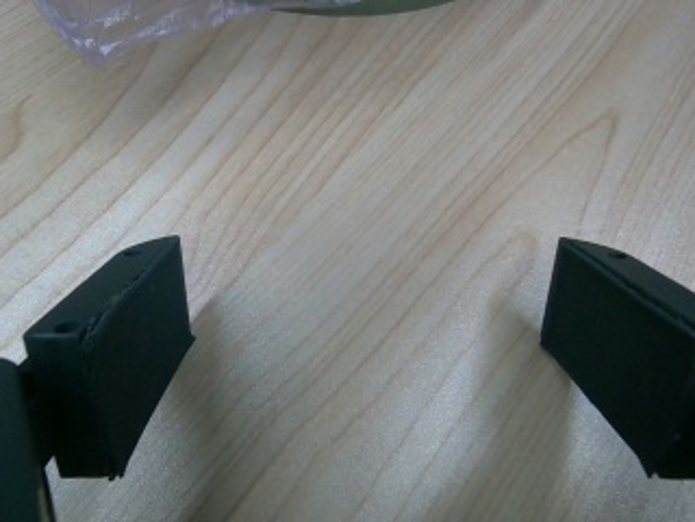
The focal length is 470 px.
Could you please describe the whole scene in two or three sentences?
Two dark gripper fingers reach in from the left and right sides, with an open gap between them, over a pale surface with a wood-grain pattern. At the top edge, some crinkled, clear plastic with a purplish tint is partly in view, next to the curved edge of a dark green object. The middle of the surface is empty apart from soft shadows.

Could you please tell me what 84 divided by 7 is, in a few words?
It is 12.

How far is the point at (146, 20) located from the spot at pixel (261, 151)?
6.1 cm

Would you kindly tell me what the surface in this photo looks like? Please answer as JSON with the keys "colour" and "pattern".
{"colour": "light beige", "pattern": "wood grain"}

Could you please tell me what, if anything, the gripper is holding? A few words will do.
Nothing; it's empty.

